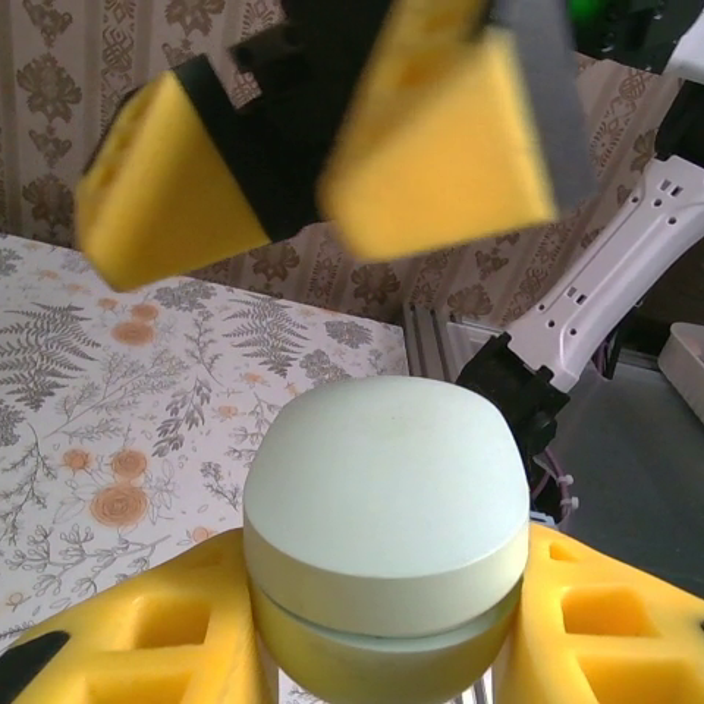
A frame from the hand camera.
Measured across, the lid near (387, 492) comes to 4 cm.
